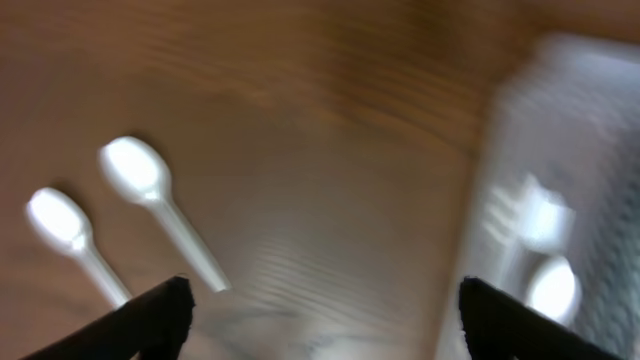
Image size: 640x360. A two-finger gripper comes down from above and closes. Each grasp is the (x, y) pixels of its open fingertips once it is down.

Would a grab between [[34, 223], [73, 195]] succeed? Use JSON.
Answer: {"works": true}

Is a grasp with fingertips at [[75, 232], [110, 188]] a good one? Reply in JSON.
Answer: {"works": false, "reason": "finger_hits_object"}

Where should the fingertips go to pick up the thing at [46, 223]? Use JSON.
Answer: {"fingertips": [[44, 239], [81, 199]]}

